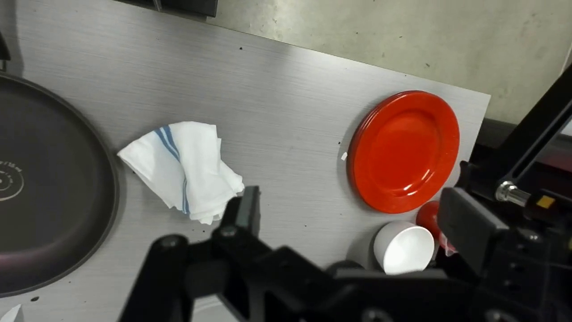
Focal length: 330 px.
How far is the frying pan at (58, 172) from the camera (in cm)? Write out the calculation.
Real span ≈ 23.7 cm
Opposite edges: (59, 97), (59, 278)
Apparent span = 278 − 97 = 181 px
Distance from the camera = focal length × real span / apparent span = 330 × 23.7 / 181 = 43.2 cm
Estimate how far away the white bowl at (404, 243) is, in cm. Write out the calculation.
Real span ≈ 11.5 cm
Opposite edges: (373, 250), (434, 242)
Apparent span = √((434 − 373)² + (250 − 242)²) = 62 px
Distance from the camera = focal length × real span / apparent span = 330 × 11.5 / 62 = 61.2 cm
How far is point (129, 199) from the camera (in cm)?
48.0
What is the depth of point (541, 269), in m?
0.093
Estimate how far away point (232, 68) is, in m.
0.471
